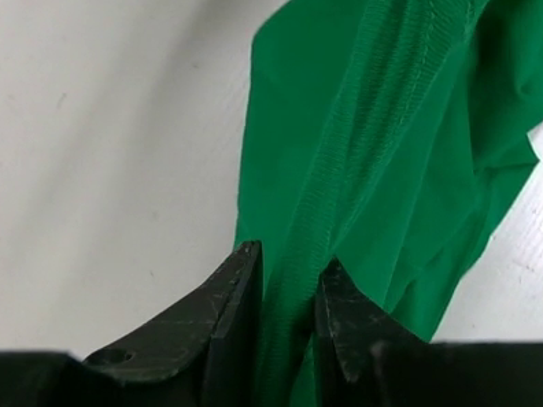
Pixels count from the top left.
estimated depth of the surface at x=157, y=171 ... 12.3 inches
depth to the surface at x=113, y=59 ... 12.5 inches
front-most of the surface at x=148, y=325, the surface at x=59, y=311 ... The surface at x=148, y=325
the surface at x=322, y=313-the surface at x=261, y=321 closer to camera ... The surface at x=322, y=313
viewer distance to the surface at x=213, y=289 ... 4.3 inches
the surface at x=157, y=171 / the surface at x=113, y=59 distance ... 2.8 inches
